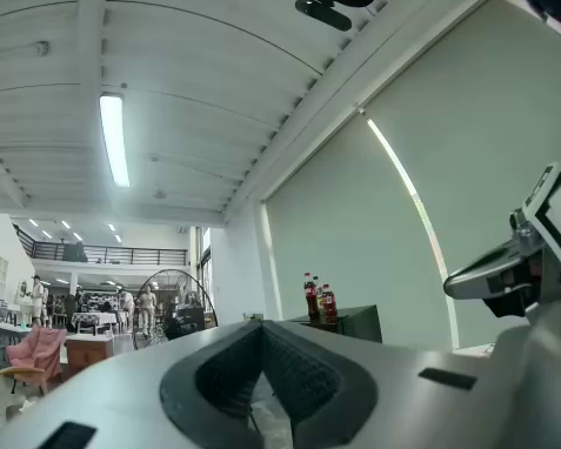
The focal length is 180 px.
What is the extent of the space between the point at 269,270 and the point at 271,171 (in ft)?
4.302

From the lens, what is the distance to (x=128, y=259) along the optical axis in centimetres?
322.0

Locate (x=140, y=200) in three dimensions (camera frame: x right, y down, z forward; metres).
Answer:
(-2.354, -0.444, 2.468)

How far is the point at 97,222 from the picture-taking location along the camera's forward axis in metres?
2.098

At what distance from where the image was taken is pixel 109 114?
2.878 feet

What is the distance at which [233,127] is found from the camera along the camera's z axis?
179.3 cm

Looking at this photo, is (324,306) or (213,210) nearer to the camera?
(324,306)

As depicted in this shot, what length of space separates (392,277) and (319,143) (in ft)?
4.704

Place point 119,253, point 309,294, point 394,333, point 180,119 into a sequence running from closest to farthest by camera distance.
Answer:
1. point 309,294
2. point 394,333
3. point 180,119
4. point 119,253

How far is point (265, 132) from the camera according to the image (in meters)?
1.957

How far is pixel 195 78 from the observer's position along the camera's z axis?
3.909 ft

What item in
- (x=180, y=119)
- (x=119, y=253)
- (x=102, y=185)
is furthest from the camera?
(x=119, y=253)

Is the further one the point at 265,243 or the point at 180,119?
the point at 265,243

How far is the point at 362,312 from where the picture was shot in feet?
2.587

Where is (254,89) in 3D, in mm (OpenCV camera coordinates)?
(-208, -1276, 1451)

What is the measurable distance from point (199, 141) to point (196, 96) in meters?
0.556

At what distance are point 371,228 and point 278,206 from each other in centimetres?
132.1

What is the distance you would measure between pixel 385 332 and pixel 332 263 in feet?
2.383

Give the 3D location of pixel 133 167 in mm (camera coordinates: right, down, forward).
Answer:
(-1891, -785, 1816)

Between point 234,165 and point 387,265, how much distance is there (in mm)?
2131

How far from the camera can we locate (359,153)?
1475 millimetres

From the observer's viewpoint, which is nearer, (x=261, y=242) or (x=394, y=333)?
(x=394, y=333)

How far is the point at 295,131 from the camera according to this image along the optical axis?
180.4 centimetres
